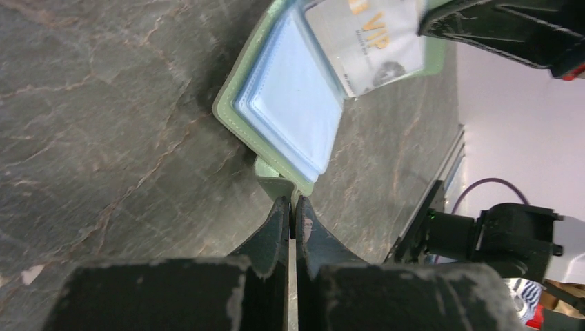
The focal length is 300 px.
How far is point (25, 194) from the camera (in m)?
0.097
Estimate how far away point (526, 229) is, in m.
0.343
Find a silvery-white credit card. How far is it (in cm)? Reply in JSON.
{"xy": [364, 29], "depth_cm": 17.1}
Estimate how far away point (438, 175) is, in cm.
50.5
